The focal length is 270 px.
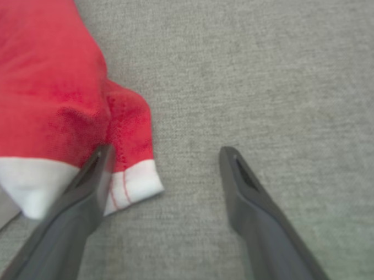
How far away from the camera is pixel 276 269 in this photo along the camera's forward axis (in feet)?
0.211

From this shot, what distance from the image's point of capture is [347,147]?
9.6cm

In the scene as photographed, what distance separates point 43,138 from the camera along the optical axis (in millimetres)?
76

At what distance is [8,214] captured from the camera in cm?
9.4

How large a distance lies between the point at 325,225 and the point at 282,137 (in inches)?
1.28

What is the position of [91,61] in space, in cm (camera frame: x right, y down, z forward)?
(-3.5, -2.9, 9.6)

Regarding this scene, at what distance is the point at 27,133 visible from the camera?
0.074 metres

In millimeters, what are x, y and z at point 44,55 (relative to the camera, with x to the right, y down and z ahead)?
(-52, -31, 94)

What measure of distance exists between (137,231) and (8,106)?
0.057m

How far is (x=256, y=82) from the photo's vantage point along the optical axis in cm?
11.6

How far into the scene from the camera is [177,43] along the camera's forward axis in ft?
0.444

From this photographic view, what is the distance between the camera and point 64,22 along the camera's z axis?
0.384ft

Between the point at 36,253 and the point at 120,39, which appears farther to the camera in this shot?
the point at 120,39

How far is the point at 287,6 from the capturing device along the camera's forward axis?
14.0 cm

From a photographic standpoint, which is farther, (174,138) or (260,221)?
(174,138)

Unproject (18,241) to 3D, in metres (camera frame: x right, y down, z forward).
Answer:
(-0.061, 0.037, 0.094)

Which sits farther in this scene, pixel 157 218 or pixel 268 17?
pixel 268 17

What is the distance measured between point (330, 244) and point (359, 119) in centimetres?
4.7

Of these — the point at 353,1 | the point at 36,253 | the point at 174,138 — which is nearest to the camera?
the point at 36,253

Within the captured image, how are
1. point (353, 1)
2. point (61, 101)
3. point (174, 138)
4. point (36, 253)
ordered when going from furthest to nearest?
1. point (353, 1)
2. point (174, 138)
3. point (61, 101)
4. point (36, 253)

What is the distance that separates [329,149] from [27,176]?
0.318 feet

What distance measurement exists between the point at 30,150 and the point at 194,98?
0.067 meters

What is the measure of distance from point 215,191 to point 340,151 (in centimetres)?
4.5
